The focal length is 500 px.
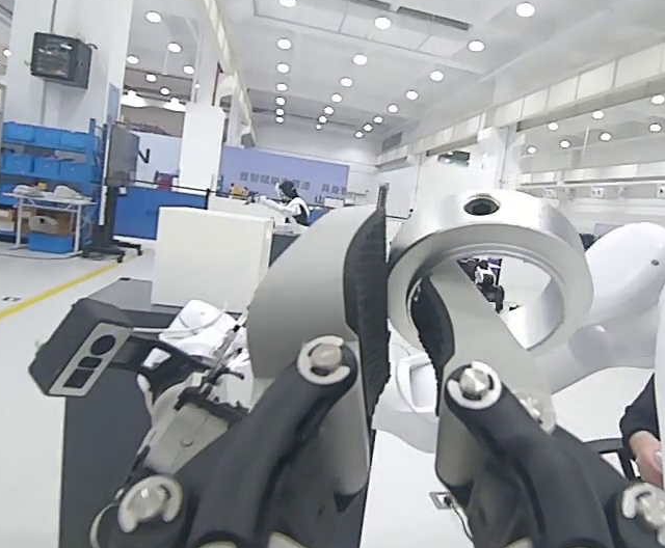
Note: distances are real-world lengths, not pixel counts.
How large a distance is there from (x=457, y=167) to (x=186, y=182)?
13.281 feet

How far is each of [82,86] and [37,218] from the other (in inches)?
64.21

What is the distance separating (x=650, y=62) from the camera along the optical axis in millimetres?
6511

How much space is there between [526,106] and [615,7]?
193.2 centimetres

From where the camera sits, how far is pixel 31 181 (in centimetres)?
580.0

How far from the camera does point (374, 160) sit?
25.866ft

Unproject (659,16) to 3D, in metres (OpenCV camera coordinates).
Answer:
(4.445, -3.547, 6.046)

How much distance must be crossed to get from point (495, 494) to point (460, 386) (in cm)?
1.8

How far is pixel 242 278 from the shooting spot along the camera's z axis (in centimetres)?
127.7

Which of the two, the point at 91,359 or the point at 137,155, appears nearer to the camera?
the point at 91,359

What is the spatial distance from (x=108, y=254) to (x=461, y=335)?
6967 mm

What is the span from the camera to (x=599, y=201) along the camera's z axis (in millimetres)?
7250

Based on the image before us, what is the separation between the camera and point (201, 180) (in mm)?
7427

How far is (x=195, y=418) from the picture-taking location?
37.9cm

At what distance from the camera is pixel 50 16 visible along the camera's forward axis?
17.097ft

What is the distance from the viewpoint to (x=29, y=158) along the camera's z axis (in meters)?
5.60

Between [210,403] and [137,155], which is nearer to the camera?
[210,403]

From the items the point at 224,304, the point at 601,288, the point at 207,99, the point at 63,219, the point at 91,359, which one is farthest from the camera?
the point at 207,99

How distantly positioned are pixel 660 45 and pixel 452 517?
743.8 cm

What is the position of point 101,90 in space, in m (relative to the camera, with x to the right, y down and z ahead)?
(-2.486, -1.977, 5.555)

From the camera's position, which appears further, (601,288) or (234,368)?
(601,288)

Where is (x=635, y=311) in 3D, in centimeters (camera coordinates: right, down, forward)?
(27.8, 3.6, 42.5)

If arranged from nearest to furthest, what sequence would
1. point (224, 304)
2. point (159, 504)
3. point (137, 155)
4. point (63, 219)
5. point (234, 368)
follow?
point (159, 504)
point (234, 368)
point (224, 304)
point (63, 219)
point (137, 155)
